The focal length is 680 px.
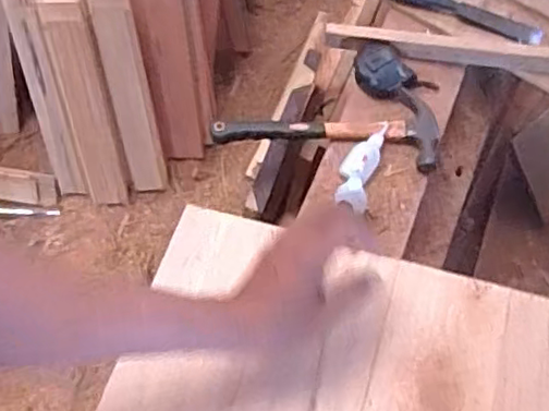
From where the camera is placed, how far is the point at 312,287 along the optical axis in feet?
1.732

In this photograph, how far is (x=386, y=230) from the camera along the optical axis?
2.511 ft

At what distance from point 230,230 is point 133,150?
0.924 meters

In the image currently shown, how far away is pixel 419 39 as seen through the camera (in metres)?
0.874

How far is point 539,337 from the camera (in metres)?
0.613

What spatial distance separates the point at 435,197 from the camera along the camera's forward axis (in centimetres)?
86.6

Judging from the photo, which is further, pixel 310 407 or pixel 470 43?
pixel 470 43

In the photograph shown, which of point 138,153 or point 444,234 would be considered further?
point 138,153

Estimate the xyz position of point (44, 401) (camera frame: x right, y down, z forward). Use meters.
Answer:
(-0.469, 0.401, 1.456)

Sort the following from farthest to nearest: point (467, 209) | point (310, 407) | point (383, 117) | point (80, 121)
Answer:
point (80, 121)
point (467, 209)
point (383, 117)
point (310, 407)

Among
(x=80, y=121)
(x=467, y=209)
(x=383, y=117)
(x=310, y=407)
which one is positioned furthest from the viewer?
(x=80, y=121)

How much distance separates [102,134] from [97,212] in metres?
0.200

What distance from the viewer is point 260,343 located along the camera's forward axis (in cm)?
53.0

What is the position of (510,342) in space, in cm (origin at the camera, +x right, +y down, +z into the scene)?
(21.8, 12.6, 61.2)

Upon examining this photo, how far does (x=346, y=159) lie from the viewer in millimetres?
799

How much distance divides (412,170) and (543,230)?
0.592 metres

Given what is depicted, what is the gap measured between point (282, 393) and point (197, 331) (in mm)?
140

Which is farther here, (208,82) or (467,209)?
(208,82)

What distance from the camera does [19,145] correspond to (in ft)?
5.757

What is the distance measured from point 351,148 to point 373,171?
39mm

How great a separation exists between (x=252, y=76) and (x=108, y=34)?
552mm

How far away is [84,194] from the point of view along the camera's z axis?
1.616m

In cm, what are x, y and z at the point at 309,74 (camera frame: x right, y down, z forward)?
(5.2, -18.9, 97.0)
